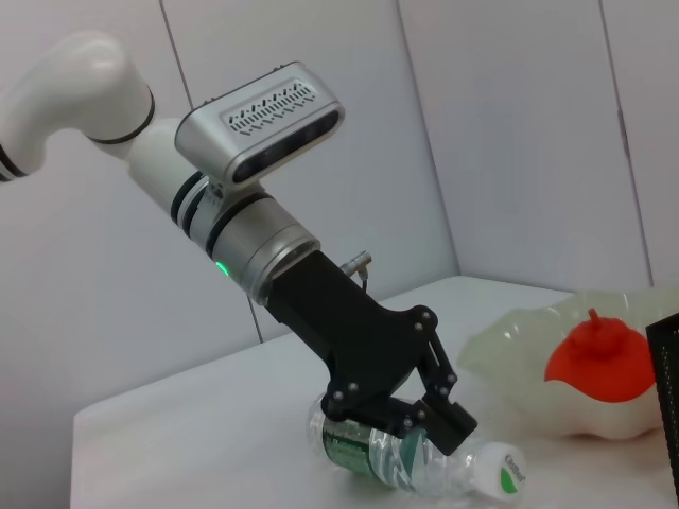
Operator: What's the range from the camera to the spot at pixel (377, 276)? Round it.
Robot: 99 cm.
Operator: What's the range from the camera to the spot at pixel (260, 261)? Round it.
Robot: 39 cm.
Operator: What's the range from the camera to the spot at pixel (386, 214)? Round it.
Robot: 99 cm.
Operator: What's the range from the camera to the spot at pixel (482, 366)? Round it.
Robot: 52 cm.
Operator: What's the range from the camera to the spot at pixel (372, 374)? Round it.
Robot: 36 cm.
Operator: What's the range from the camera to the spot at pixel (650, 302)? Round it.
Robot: 55 cm.
